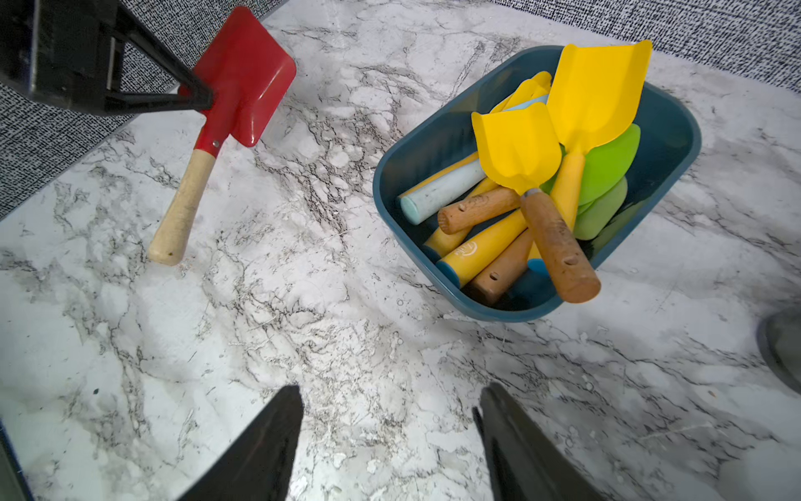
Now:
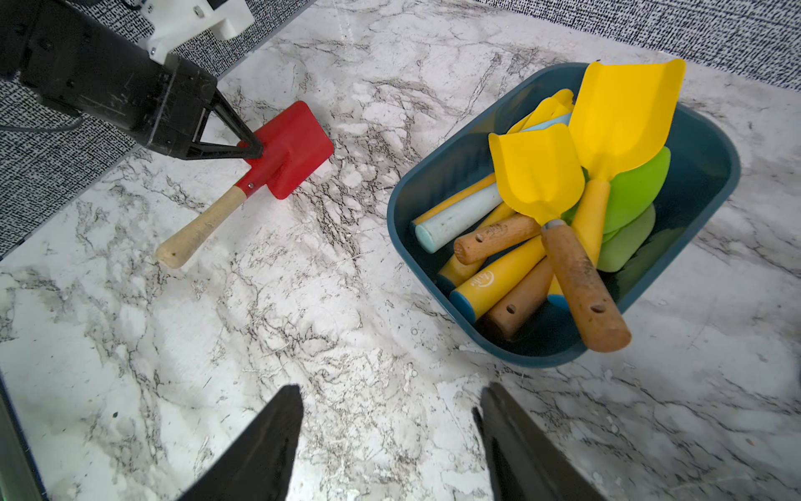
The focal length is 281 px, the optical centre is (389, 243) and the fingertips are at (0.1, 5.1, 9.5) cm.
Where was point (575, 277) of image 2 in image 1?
[551, 236]
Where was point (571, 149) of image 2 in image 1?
[549, 126]
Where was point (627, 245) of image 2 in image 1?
[601, 215]
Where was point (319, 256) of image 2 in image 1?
[306, 233]
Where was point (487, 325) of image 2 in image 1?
[472, 290]
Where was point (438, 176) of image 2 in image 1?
[423, 154]
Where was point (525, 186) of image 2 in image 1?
[506, 161]
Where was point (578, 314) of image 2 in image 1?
[553, 268]
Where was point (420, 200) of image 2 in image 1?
[405, 176]
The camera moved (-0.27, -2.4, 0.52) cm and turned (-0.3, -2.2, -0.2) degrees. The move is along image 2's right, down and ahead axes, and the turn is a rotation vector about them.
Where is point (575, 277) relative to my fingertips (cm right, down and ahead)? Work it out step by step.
In image 1: (551, 236)
Lens distortion: small
Without the rotation = (551, 236) rotated by (0.3, 2.2, 0.2) degrees = (566, 235)
Parallax in y = 235 − 277 = -42 px
Pixels from centre = 235 − 243 = -8 px
Depth = (focal length × move down − pixels from centre × move ahead) / parallax = (281 × (-2.4) − (-8) × 0.52) / (-42) = (-674.4 − (-4.16)) / (-42) = -670.24 / (-42) = 16.0 cm
Right of the camera = (x − centre x) × depth / focal length = (575 − 389) × 16.0 / 281 = 10.6 cm
Down from the camera = (y − centre y) × depth / focal length = (277 − 243) × 16.0 / 281 = 1.9 cm
From the fingertips = (right, down, depth) − fingertips = (10.6, 1.9, 16.0) − (0.1, 5.1, 9.5) = (10.5, -3.2, 6.5) cm
Between the fingers? no
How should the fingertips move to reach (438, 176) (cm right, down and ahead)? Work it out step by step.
In image 1: (423, 154)
Lens distortion: small
Without the rotation = (423, 154) rotated by (0.3, 2.2, 0.2) degrees = (434, 152)
Parallax in y = 152 − 176 = -24 px
Pixels from centre = 152 − 243 = -91 px
Depth = (focal length × move down − pixels from centre × move ahead) / parallax = (281 × (-2.4) − (-91) × 0.52) / (-24) = (-674.4 − (-47.32)) / (-24) = -627.08 / (-24) = 26.1 cm
Right of the camera ≈ 4.5 cm
Down from the camera ≈ -5.8 cm
From the fingertips = (right, down, depth) − fingertips = (4.5, -5.8, 26.1) − (0.1, 5.1, 9.5) = (4.4, -10.9, 16.6) cm
Between the fingers? no
